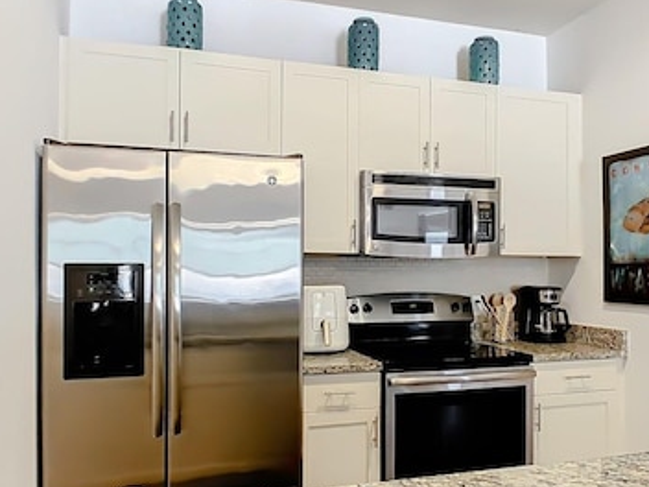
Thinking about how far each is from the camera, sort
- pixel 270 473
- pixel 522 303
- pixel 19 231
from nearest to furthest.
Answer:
1. pixel 19 231
2. pixel 270 473
3. pixel 522 303

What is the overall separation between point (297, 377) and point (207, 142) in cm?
112

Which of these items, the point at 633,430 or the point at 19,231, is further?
the point at 633,430

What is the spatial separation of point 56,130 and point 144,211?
71 centimetres

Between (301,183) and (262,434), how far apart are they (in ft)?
3.09

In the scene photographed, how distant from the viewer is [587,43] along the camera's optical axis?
325 centimetres

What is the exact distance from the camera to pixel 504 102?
3.16 m

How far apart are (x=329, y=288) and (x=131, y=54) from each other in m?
1.32

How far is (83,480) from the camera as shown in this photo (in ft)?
6.64

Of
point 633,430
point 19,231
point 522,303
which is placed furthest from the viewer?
point 522,303

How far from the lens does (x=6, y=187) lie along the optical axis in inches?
65.1

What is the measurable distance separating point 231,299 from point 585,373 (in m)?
1.74

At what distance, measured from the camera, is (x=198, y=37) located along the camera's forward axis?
2.82 meters

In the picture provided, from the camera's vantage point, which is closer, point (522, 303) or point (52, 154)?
point (52, 154)

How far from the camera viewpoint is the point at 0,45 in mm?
1597

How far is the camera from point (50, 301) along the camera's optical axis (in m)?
2.01

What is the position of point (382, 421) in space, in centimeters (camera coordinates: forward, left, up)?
(249, -24, -74)

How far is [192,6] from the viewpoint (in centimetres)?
283

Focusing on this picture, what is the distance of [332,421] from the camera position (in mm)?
2461

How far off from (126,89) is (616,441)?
278cm

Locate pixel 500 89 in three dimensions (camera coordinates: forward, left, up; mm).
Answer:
(3155, -914, 790)

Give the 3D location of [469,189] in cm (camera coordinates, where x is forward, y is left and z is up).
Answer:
(302, -72, 27)
